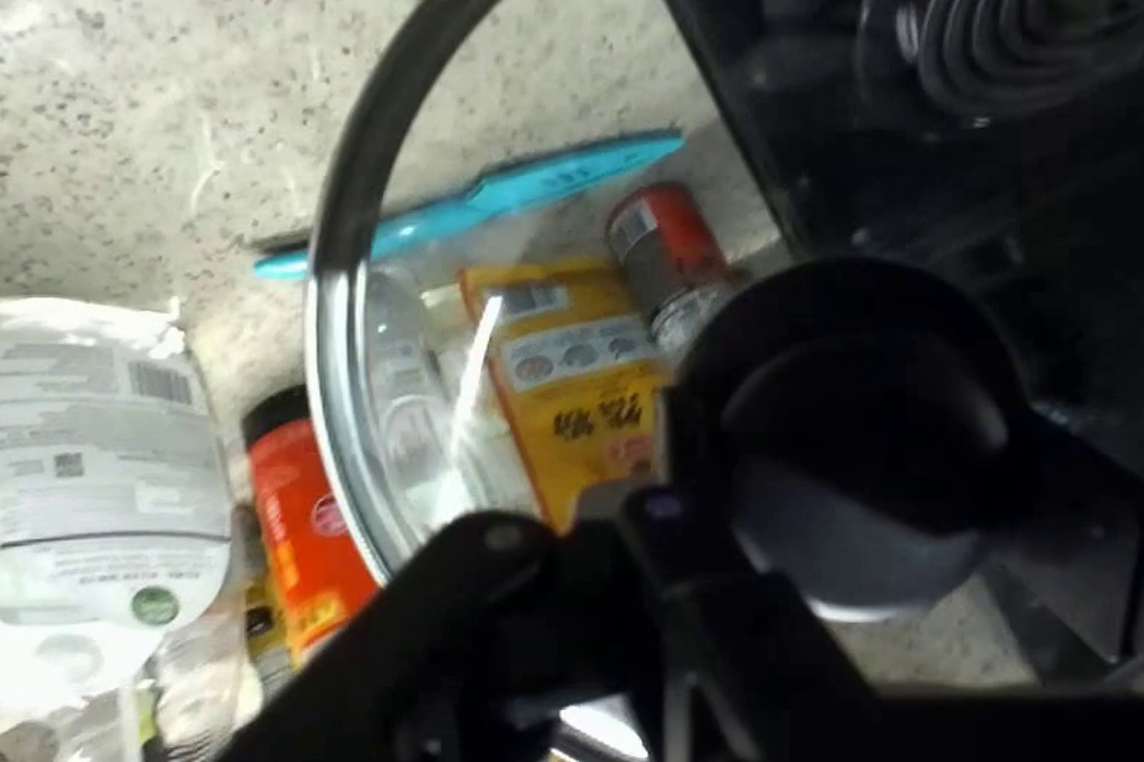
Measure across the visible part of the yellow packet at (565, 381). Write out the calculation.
True span ≈ 8.4 cm
Edge pixels: (503, 405), (655, 347)
Span in pixels = √((655 - 503)² + (405 - 347)²) = 163 px
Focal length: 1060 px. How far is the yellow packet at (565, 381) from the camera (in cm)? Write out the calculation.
Depth = focal length × true span / span in pixels = 1060 × 8.4 / 163 = 54.6 cm
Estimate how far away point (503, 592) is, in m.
0.108
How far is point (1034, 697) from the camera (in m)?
0.097
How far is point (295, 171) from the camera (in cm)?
42.5
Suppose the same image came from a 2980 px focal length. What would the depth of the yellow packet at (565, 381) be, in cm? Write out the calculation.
Depth = focal length × true span / span in pixels = 2980 × 8.4 / 163 = 153.6 cm
